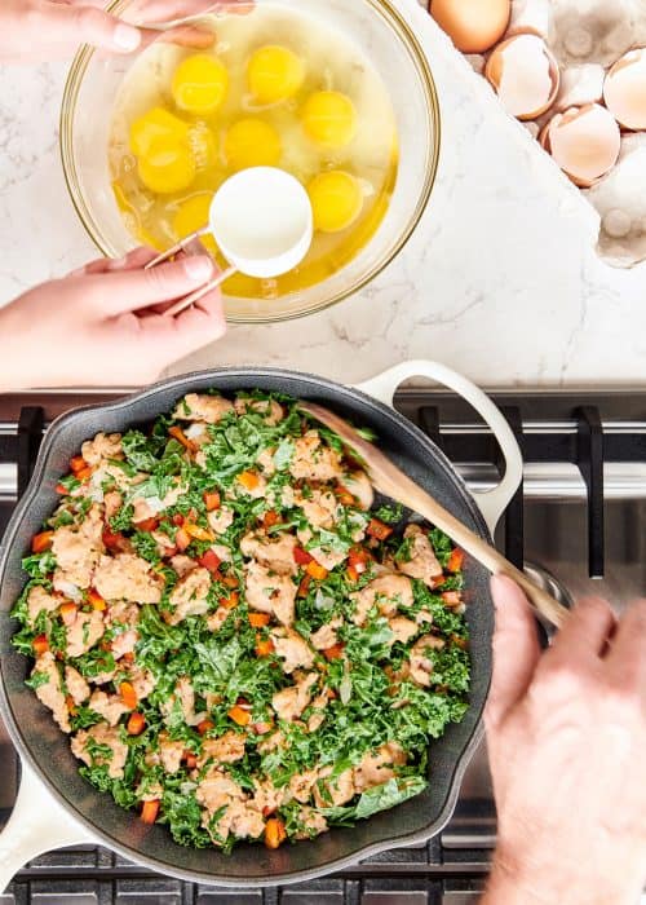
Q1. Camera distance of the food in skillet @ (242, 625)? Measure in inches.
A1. 34.9 inches

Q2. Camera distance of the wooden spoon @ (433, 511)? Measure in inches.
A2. 32.6 inches

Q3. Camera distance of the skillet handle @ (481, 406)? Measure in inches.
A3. 33.2 inches

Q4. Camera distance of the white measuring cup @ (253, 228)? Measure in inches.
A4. 34.8 inches

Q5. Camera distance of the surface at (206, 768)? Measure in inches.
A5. 34.5 inches

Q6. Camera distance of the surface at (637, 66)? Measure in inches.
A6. 36.2 inches

